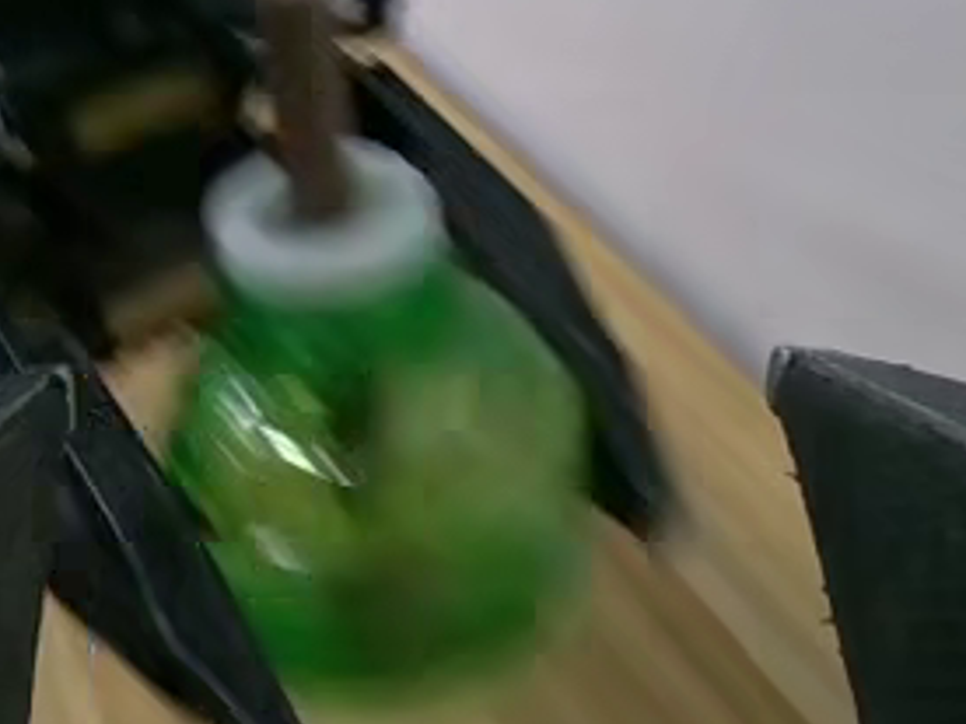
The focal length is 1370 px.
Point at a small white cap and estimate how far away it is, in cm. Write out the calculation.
Location: (386, 243)
Edges: (211, 242), (440, 208)
Size in pixels = √((440 − 211)² + (242 − 208)²) = 232 px
Physical size ≈ 2.1 cm
Depth = focal length × physical size ÷ size in pixels = 1370 × 2.1 ÷ 232 = 12.4 cm
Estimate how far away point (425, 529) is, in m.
0.128
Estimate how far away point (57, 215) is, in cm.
16.6
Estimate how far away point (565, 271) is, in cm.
15.5
